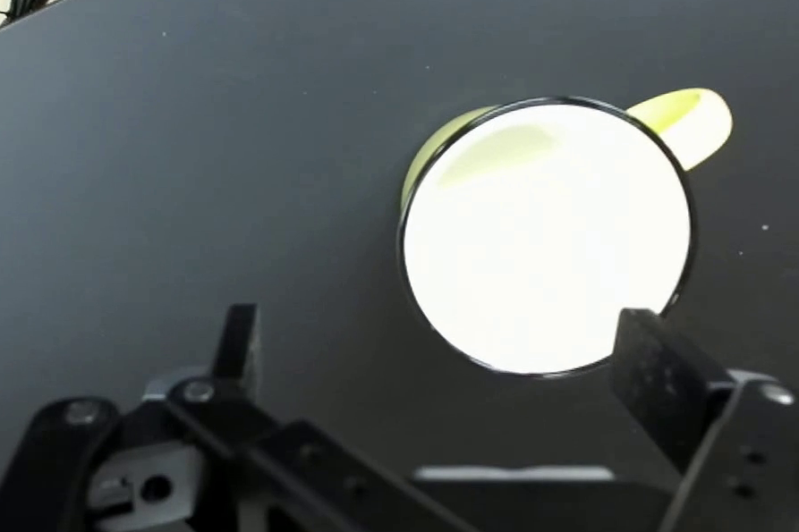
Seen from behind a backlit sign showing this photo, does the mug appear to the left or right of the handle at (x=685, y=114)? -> Right.
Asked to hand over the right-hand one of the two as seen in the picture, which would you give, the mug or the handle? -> The handle.
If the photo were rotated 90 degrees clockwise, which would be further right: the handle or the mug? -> The handle.
